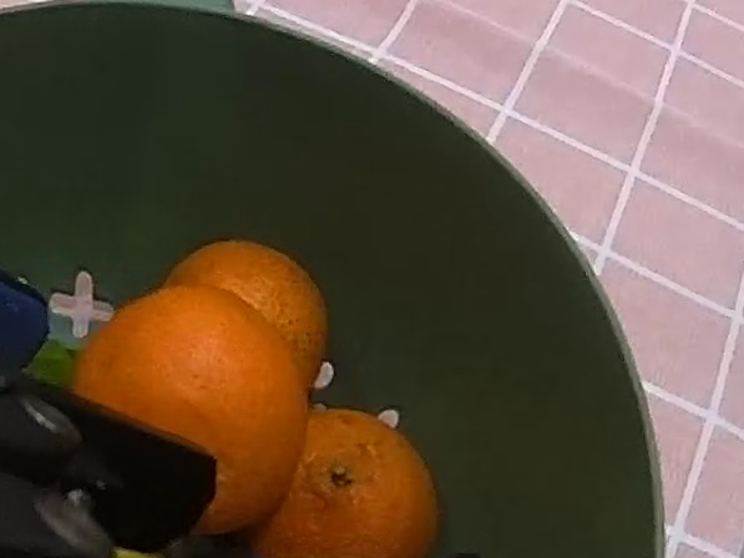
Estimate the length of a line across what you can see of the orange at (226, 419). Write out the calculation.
True span ≈ 4.4 cm
Opposite edges: (125, 305), (286, 487)
Span in pixels = √((286 − 125)² + (487 − 305)²) = 243 px
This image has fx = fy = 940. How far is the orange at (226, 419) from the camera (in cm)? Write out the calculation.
Depth = focal length × true span / span in pixels = 940 × 4.4 / 243 = 17.0 cm
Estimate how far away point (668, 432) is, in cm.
24.7
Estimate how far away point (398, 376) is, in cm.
20.5
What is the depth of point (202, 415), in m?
0.158
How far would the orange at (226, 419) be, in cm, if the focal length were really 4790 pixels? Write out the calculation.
Depth = focal length × true span / span in pixels = 4790 × 4.4 / 243 = 86.7 cm
